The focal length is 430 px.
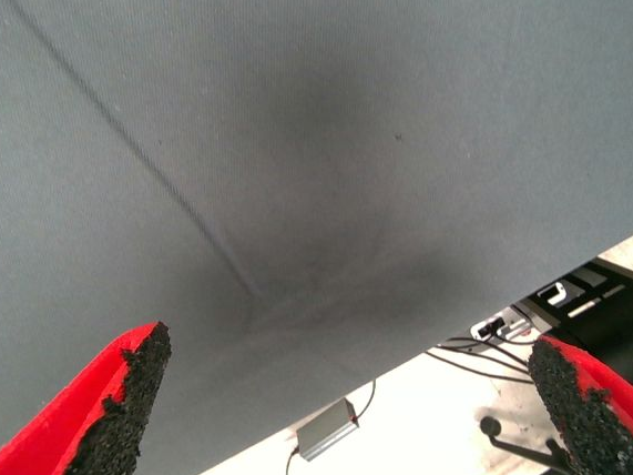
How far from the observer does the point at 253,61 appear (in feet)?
0.404

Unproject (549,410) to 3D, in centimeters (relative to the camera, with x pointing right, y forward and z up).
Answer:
(4.9, 9.0, -3.6)

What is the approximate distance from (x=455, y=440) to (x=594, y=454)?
1644mm

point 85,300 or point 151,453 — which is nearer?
point 85,300

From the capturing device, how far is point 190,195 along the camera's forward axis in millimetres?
137

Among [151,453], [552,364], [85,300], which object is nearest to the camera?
[552,364]

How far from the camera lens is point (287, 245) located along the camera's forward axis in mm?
150

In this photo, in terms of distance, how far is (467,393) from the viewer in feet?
4.677

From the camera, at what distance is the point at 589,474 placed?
7.7 cm

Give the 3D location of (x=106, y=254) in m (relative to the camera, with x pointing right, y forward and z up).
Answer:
(-0.069, 0.140, -0.006)

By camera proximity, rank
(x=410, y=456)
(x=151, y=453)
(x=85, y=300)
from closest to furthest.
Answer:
(x=85, y=300) < (x=151, y=453) < (x=410, y=456)

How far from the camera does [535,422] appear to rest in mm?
1536

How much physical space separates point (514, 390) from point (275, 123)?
159.3cm

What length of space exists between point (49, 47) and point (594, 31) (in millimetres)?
161

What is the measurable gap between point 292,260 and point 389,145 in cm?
5.1

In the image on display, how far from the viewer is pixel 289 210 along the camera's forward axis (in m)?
0.145

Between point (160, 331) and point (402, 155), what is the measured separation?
9.3 centimetres

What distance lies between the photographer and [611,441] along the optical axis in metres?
0.072

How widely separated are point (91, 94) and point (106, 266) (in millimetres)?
55

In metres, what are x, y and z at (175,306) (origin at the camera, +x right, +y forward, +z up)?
(-0.050, 0.153, -0.025)

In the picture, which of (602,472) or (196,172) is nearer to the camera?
(602,472)

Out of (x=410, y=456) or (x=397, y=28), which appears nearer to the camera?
(x=397, y=28)

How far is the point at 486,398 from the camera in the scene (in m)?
1.452
